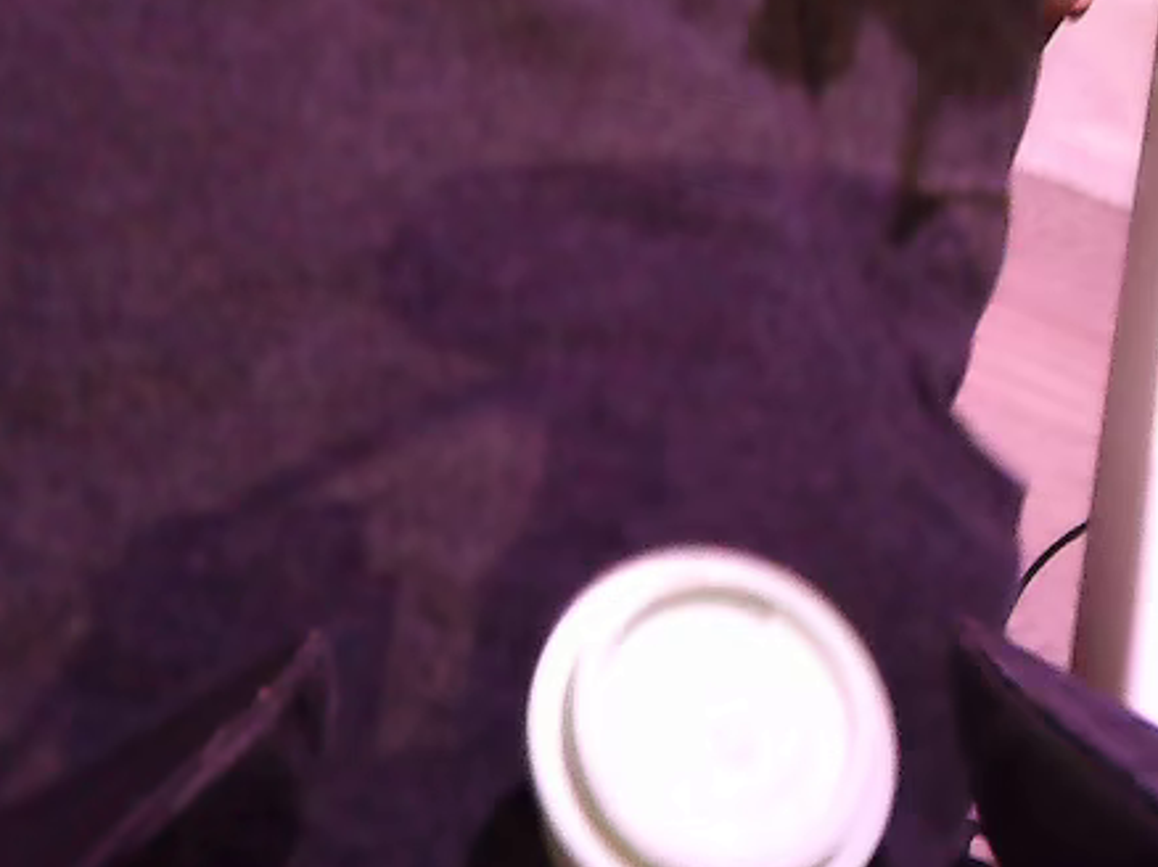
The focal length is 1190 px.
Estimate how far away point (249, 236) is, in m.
0.178
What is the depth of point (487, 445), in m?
0.167
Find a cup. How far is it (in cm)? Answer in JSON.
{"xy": [712, 722], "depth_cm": 10.9}
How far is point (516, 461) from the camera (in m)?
0.167
